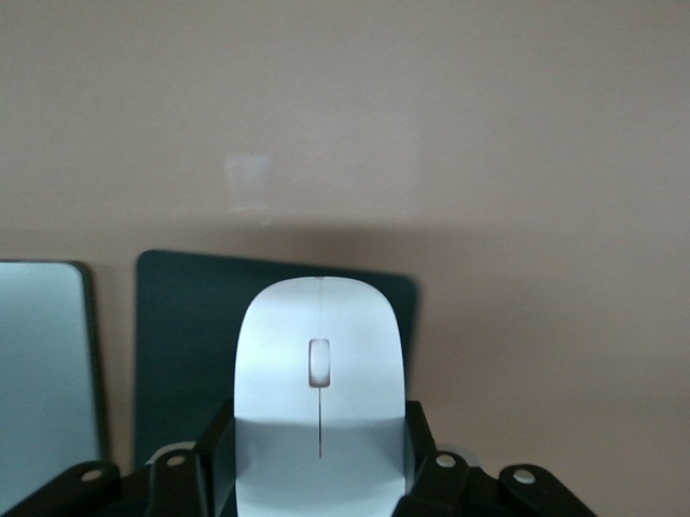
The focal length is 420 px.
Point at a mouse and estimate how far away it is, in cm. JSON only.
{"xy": [319, 374], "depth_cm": 14.3}
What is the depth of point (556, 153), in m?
0.233
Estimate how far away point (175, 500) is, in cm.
9.3
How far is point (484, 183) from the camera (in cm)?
23.6
